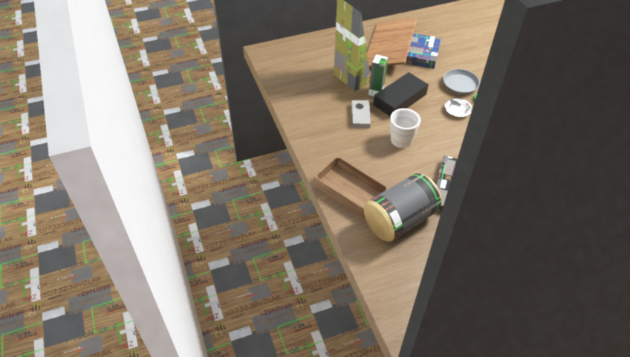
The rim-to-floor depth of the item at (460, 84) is 0.4 inches.
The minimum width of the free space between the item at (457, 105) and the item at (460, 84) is 0.7 inches.
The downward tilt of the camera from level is 50 deg.
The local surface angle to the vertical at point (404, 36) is 70 deg.
